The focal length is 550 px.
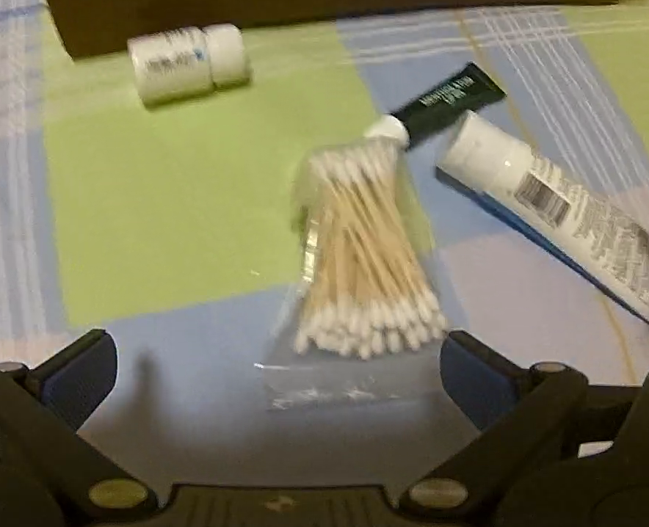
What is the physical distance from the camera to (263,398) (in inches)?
6.97

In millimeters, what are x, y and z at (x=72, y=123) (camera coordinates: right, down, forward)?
(-102, -56, 198)

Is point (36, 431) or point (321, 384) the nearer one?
point (36, 431)

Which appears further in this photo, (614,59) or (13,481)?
(614,59)

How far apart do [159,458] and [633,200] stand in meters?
0.23

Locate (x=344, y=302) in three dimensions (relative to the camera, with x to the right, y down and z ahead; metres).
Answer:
(0.007, 0.013, 0.184)

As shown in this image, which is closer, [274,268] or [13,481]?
[13,481]

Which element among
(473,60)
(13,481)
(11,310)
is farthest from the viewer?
(473,60)

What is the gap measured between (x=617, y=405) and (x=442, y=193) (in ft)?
0.45

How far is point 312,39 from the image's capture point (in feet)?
0.75

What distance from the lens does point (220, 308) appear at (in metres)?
0.18

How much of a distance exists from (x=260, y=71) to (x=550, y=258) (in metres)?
0.14

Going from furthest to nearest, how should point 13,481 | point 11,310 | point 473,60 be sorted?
point 473,60 → point 11,310 → point 13,481

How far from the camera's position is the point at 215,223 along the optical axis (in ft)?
0.64

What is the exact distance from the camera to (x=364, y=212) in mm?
197

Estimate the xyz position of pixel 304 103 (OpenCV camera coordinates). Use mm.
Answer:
(-8, -65, 216)

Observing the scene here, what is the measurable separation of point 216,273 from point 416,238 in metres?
0.08

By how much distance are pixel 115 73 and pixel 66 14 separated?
1.46 inches

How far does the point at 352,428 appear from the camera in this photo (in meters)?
0.18

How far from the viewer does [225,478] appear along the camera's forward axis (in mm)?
167

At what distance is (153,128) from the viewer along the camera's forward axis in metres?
0.20

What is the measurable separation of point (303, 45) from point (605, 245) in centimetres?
15.8

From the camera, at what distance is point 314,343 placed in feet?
0.60
